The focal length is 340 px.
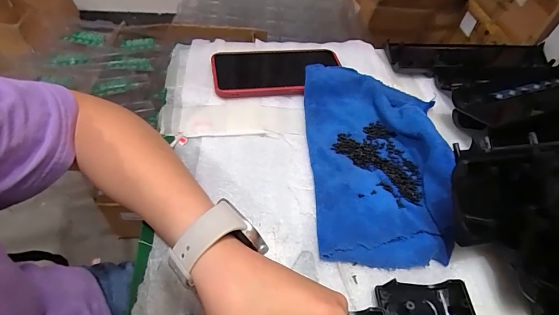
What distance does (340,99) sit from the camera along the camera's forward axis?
0.40 metres

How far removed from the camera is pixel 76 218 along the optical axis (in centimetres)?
115.2

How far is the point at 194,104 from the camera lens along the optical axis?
0.39 metres

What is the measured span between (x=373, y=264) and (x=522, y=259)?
10.9 centimetres

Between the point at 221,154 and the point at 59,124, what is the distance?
0.14 metres

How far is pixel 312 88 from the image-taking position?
406 millimetres

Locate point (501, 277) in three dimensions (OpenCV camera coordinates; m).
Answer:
(0.190, 0.103, 0.289)

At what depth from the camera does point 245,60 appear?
1.412 feet

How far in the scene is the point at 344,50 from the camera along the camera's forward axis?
47.9cm

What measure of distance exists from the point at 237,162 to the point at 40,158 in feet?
0.55

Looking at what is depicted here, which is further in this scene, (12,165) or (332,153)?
(332,153)

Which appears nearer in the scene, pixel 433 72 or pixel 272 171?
pixel 272 171

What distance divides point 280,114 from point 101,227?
1.04m

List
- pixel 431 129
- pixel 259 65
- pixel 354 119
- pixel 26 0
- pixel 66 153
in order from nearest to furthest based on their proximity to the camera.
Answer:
pixel 66 153 < pixel 431 129 < pixel 354 119 < pixel 259 65 < pixel 26 0

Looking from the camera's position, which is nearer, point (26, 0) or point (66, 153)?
point (66, 153)

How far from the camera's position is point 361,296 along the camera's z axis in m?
0.27

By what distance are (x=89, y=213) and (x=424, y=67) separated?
114.8cm

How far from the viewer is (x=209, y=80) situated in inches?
16.10

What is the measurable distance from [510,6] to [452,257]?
1424 mm

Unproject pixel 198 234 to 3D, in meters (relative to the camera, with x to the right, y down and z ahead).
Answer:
(-0.049, 0.046, 0.202)

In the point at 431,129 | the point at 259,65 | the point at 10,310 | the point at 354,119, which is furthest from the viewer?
the point at 259,65

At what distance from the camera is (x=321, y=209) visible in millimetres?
308

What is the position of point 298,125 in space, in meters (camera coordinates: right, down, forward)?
(0.021, -0.036, 0.377)
